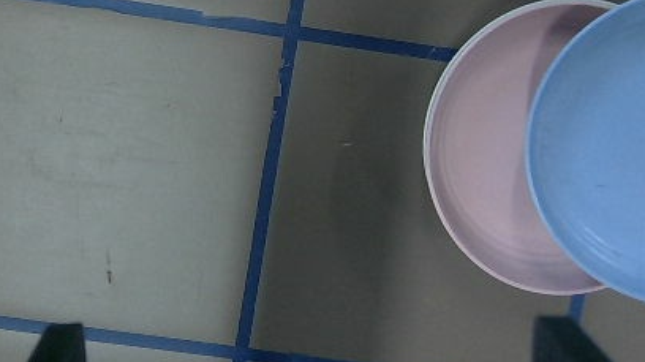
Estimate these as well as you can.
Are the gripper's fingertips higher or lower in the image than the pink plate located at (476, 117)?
lower
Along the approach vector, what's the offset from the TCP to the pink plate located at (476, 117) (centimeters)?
around 36.4 centimeters
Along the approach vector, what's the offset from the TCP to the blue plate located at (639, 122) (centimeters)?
around 34.1 centimeters
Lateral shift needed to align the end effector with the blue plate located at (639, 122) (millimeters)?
right: 252 millimeters
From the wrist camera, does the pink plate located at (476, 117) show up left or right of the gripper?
right
